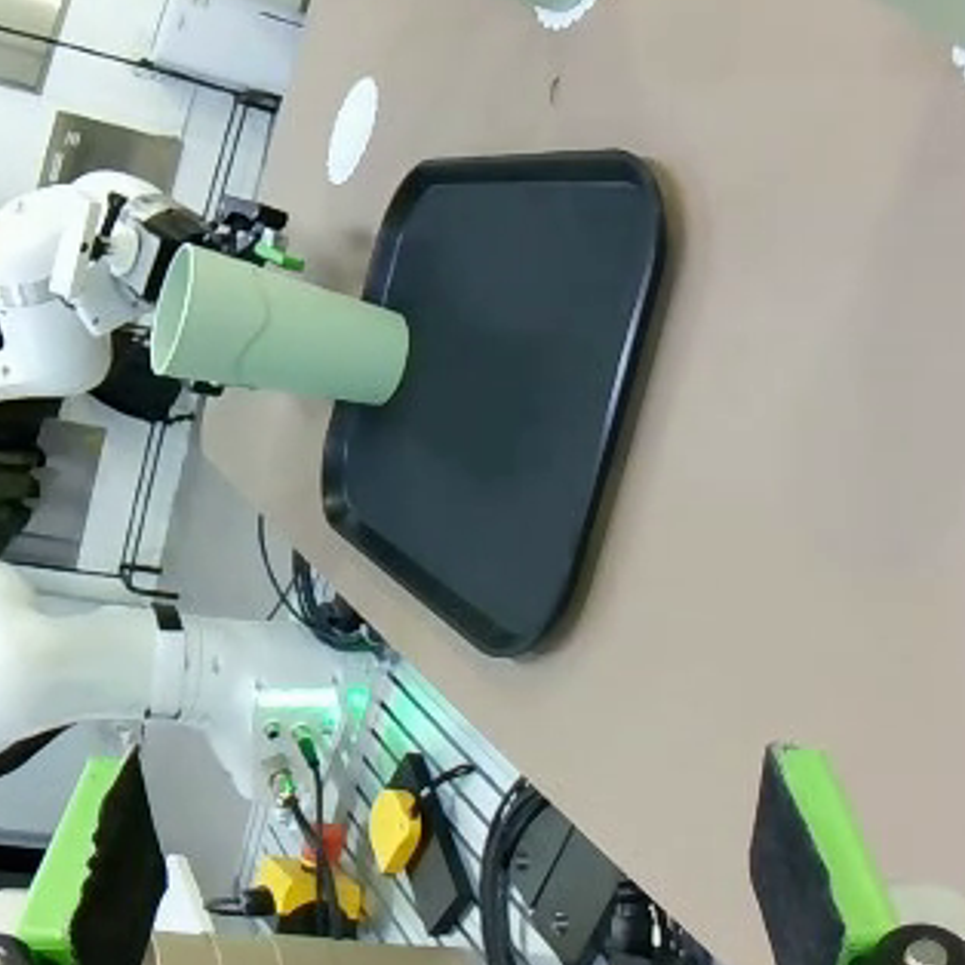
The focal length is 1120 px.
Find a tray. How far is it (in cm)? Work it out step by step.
Location: (520, 262)
Edge pixels: (433, 607), (546, 154)
Apparent span = sqrt((546 - 433)**2 + (607 - 154)**2) = 467 px
Real span ~ 26.6 cm
Distance = focal length * real span / apparent span = 1120 * 26.6 / 467 = 63.8 cm
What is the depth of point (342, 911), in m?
0.977
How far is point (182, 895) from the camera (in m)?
1.268
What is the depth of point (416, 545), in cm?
68.8
